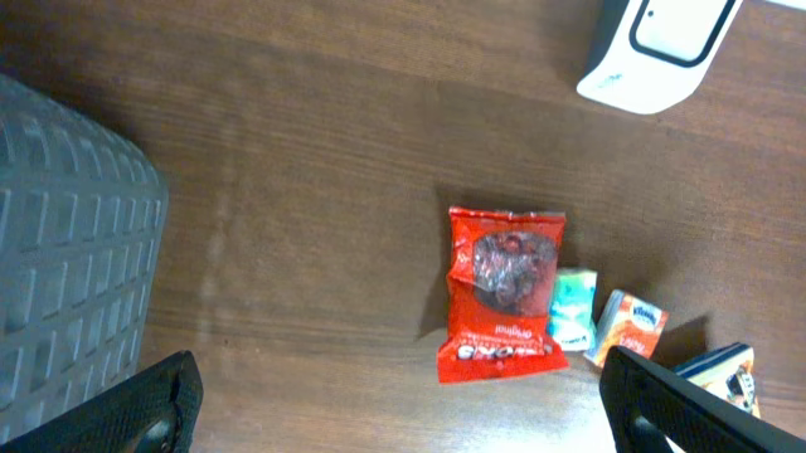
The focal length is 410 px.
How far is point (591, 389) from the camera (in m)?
0.415
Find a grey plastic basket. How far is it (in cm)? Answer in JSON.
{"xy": [82, 184], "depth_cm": 20.7}
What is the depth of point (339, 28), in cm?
37.8
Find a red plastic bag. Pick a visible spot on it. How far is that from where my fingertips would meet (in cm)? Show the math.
Where the fingertips would meet: pixel (401, 372), depth ≈ 9.5 cm
Red plastic bag: pixel (499, 345), depth ≈ 36.6 cm
Ahead = object depth - fingertip depth = 36.6 - 9.5 = 27.1 cm
Right of the fingertips ≈ 8.5 cm
Down from the fingertips ≈ 7.2 cm
Straight-line distance = sqrt(ahead^2 + right^2 + down^2) = sqrt(27.1^2 + 8.5^2 + 7.2^2) = 29.3 cm
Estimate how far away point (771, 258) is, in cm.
43.0
